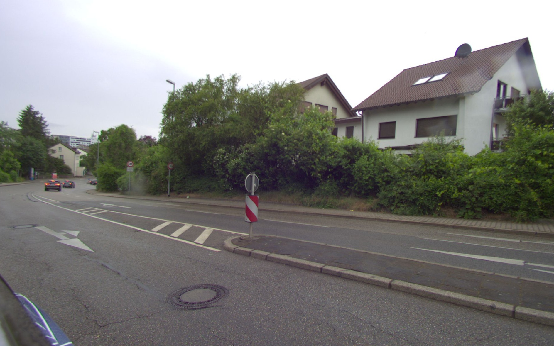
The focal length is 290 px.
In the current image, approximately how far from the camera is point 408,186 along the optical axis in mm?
13221

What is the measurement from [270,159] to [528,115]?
12825mm

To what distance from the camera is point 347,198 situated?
15.7 meters

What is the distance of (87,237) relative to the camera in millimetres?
7583

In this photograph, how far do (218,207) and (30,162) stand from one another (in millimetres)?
85351

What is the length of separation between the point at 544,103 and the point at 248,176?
1538 centimetres

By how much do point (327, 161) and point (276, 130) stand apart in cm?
335

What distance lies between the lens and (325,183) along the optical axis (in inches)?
656

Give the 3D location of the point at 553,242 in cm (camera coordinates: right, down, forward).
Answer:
(942, 232, 1006)

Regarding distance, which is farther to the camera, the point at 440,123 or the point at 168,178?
the point at 168,178

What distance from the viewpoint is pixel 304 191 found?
17887 mm

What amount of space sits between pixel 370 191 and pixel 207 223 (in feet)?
28.8

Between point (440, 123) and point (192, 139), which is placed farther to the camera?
point (192, 139)

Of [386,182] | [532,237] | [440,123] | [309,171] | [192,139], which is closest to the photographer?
[532,237]

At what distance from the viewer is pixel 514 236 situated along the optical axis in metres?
10.8

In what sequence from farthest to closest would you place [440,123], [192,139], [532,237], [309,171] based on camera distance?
1. [192,139]
2. [440,123]
3. [309,171]
4. [532,237]

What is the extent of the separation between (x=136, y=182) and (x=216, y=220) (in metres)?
24.6

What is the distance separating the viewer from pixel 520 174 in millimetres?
10705

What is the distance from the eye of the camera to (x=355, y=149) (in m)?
15.8

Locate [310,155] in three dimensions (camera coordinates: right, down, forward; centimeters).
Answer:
(190, -94, 1651)

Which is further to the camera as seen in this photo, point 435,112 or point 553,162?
point 435,112

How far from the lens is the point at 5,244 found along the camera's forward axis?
22.1ft

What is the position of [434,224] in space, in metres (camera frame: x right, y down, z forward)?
(5.74, 1.81, 10.73)
